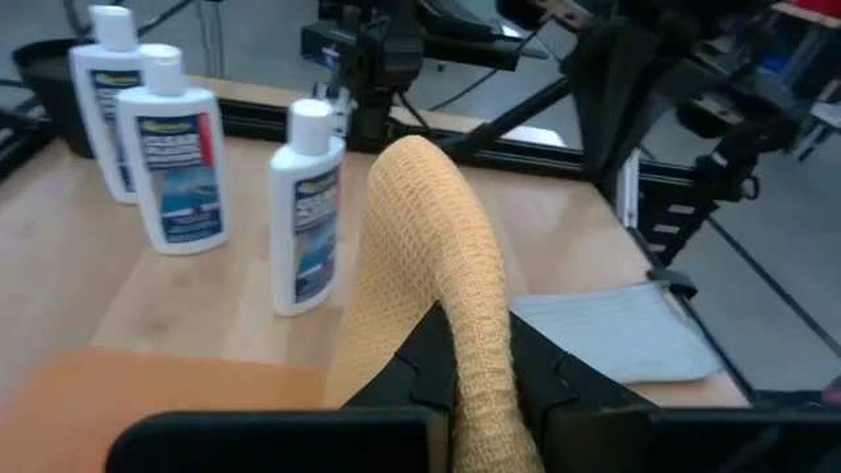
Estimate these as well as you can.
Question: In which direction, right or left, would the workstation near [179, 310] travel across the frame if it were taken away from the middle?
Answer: Left

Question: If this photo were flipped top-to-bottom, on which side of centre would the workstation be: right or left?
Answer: Left

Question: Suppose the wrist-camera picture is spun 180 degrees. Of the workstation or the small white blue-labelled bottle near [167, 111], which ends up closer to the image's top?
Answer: The workstation

